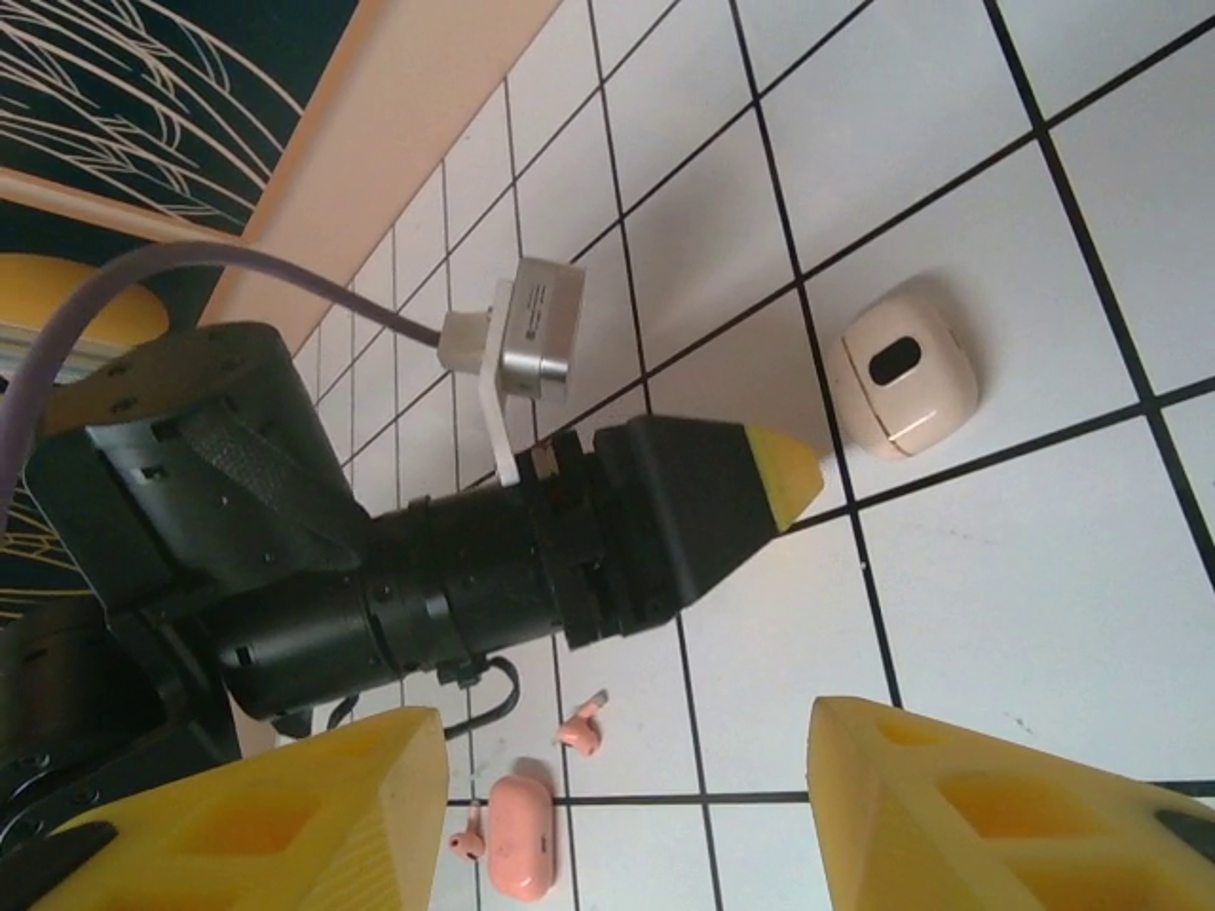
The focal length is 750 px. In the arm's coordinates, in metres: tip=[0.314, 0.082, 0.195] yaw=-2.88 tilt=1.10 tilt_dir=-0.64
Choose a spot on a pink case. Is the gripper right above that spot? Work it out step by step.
Pink case: at (523, 836)
Spot straight below the gripper: (1142, 710)
Error right in the picture ≈ -0.285 m
Error up in the picture ≈ -0.059 m
Picture right, in the arm's axes = (cos(yaw), sin(yaw)) = (cos(-2.88), sin(-2.88)) = (-0.966, -0.259)
Picture up, in the arm's axes = (-sin(yaw), cos(yaw)) = (0.259, -0.966)
Move = error right × picture right + error up × picture up = -0.285 × (-0.966, -0.259) + (-0.059) × (0.259, -0.966) = (0.260, 0.131) m
Target = tip + move = (0.314, 0.082) + (0.260, 0.131) = (0.574, 0.213) m
Length of the move = √(0.260² + 0.131²) = 0.291 m
Lined up (within 0.02 m)? 0.291 ≥ 0.02, so no
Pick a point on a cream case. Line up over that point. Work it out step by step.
Cream case: at (910, 371)
Spot straight below the gripper: (1142, 710)
Error right in the picture ≈ -0.036 m
Error up in the picture ≈ 0.107 m
Picture right, in the arm's axes = (cos(yaw), sin(yaw)) = (cos(-2.88), sin(-2.88)) = (-0.966, -0.259)
Picture up, in the arm's axes = (-sin(yaw), cos(yaw)) = (0.259, -0.966)
Move = error right × picture right + error up × picture up = -0.036 × (-0.966, -0.259) + 0.107 × (0.259, -0.966) = (0.062, -0.094) m
Target = tip + move = (0.314, 0.082) + (0.062, -0.094) = (0.376, -0.012) m
Length of the move = √(0.062² + (-0.094)²) = 0.113 m
Lined up already (within 0.02 m)? 0.113 ≥ 0.02, so no
